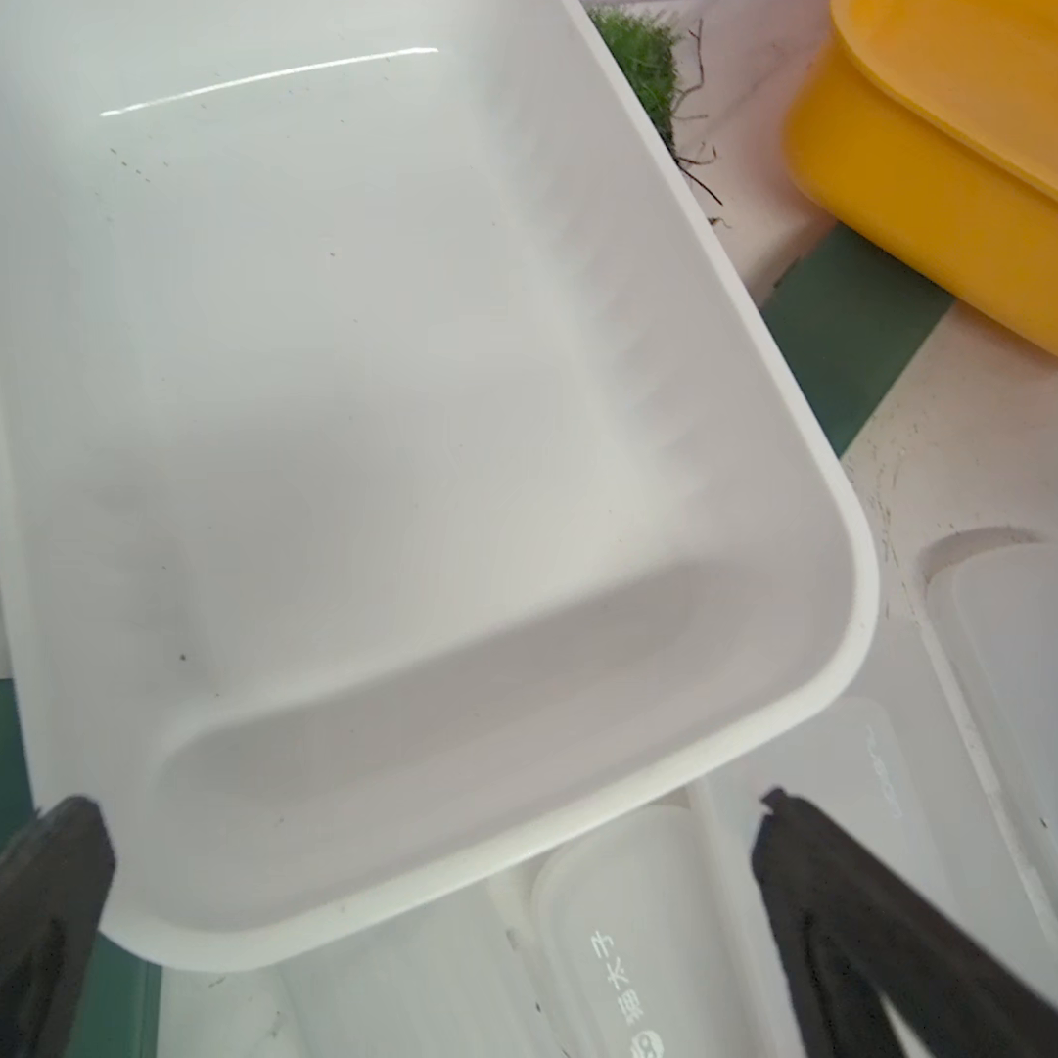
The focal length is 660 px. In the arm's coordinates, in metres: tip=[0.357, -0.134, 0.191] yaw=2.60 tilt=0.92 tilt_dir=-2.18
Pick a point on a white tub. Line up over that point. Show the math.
White tub: pixel (384, 413)
Going straight down, the gripper lands at: (410, 815)
Gap right in the image ≈ -0.014 m
Gap up in the image ≈ 0.146 m
Image right, in the arm's axes = (cos(yaw), sin(yaw)) = (cos(2.60), sin(2.60)) = (-0.857, 0.516)
Image up, in the arm's axes = (-sin(yaw), cos(yaw)) = (-0.516, -0.857)
Move = gap right × image right + gap up × image up = -0.014 × (-0.857, 0.516) + 0.146 × (-0.516, -0.857) = (-0.063, -0.132) m
Goal = tip + move = (0.357, -0.134) + (-0.063, -0.132) = (0.294, -0.266) m
Distance to move = √((-0.063)² + (-0.132)²) = 0.146 m
Lined up already (within 0.02 m)? 0.146 ≥ 0.02, so no
